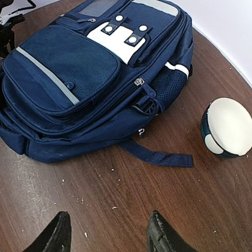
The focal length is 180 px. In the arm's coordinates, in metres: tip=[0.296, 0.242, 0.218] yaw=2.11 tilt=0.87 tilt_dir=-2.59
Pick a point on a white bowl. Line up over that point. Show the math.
White bowl: at (229, 125)
Where the gripper would land: (110, 211)
Gap right in the image ~ 0.223 m
Gap up in the image ~ 0.125 m
Image right, in the arm's axes = (cos(yaw), sin(yaw)) = (cos(2.11), sin(2.11)) = (-0.513, 0.858)
Image up, in the arm's axes = (-sin(yaw), cos(yaw)) = (-0.858, -0.513)
Move = gap right * image right + gap up * image up = 0.223 * (-0.513, 0.858) + 0.125 * (-0.858, -0.513) = (-0.222, 0.127) m
Target = tip + move = (0.296, 0.242) + (-0.222, 0.127) = (0.074, 0.369) m
Distance to move = sqrt((-0.222)**2 + 0.127**2) = 0.256 m
Already lined up (within 0.02 m)? 0.256 >= 0.02, so no
